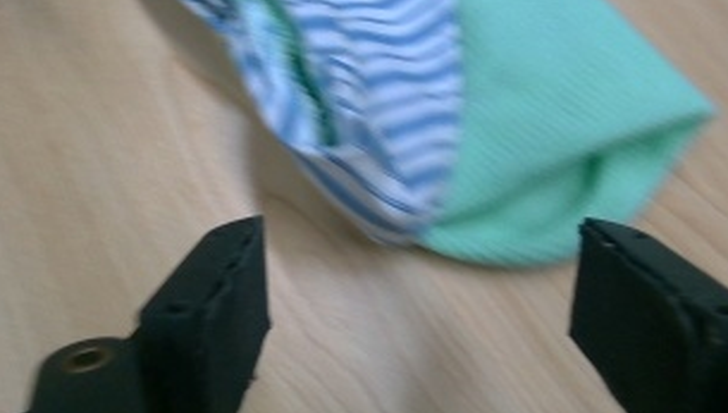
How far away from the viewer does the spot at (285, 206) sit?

Approx. 5.9 inches

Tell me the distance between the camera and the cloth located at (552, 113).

Approx. 6.2 inches

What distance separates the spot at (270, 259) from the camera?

Approx. 5.6 inches

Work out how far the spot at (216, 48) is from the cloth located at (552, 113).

Approx. 4.3 inches

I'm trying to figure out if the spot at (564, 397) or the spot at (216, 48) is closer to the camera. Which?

The spot at (564, 397)

